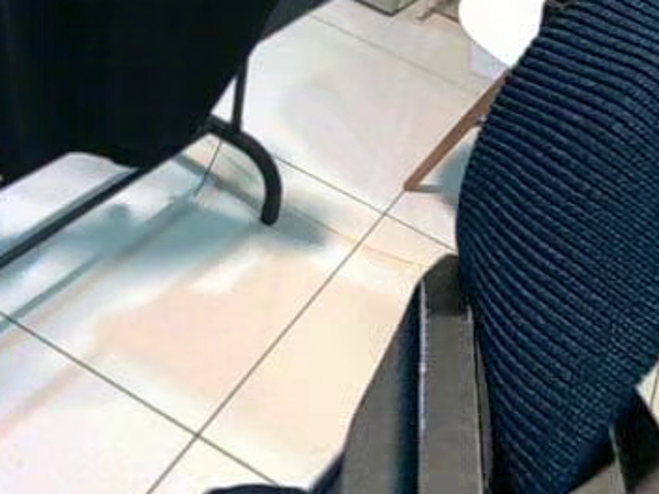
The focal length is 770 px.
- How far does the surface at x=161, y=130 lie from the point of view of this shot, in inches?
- ~38.9 inches
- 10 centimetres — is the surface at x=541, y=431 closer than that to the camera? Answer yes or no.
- Yes
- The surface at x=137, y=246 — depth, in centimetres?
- ~119.8 centimetres
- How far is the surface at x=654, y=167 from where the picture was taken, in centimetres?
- ~7.1 centimetres
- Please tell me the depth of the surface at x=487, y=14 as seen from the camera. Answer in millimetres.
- ~1187 millimetres
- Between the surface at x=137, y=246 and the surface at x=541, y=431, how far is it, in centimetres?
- ~116.8 centimetres
